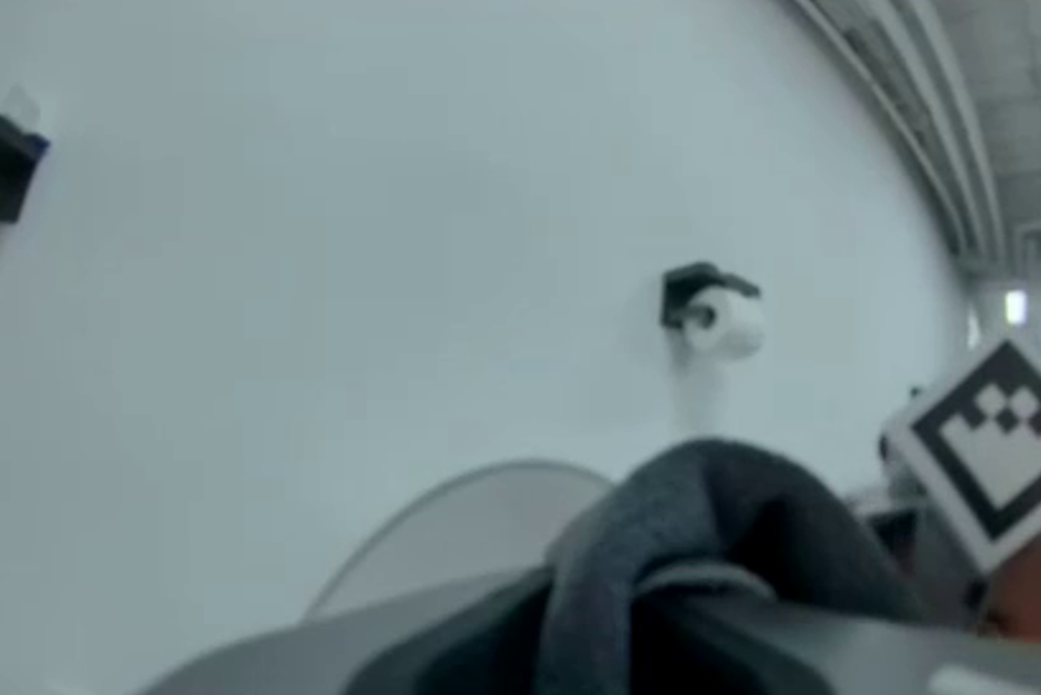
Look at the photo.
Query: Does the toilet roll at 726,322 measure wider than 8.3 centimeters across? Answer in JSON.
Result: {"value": true}
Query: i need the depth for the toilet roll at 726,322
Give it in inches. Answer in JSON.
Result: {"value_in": 22.1}
